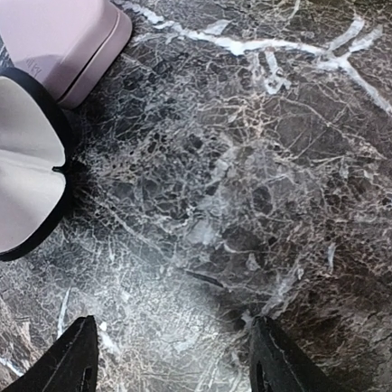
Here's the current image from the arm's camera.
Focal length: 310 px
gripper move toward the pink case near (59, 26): left: 6.4 centimetres, up: 9.7 centimetres, forward: 11.1 centimetres
